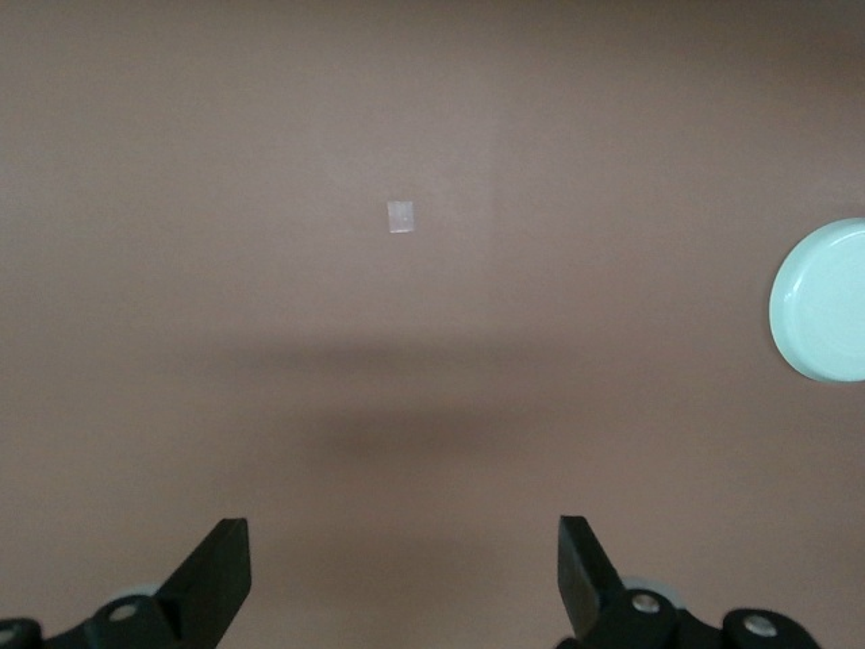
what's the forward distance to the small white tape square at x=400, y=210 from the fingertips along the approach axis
Roughly 375mm ahead of the tips.
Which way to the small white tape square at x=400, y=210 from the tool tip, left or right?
That's left.
